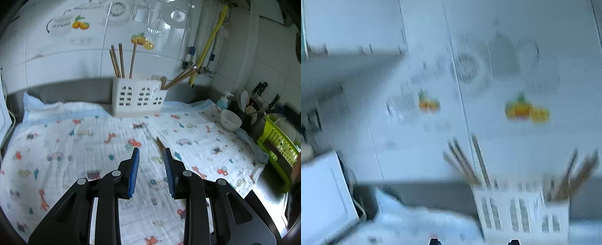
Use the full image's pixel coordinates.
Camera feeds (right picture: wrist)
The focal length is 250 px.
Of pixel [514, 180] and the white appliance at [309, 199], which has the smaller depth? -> Pixel [514, 180] is closer to the camera.
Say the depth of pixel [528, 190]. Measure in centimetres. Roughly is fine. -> Roughly 43 cm.
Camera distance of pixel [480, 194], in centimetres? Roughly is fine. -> Around 49 cm.
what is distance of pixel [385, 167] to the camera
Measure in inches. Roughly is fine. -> 30 in or so.
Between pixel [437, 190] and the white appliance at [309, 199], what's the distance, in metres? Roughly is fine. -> Estimated: 0.39 m.
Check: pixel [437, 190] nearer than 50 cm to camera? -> No
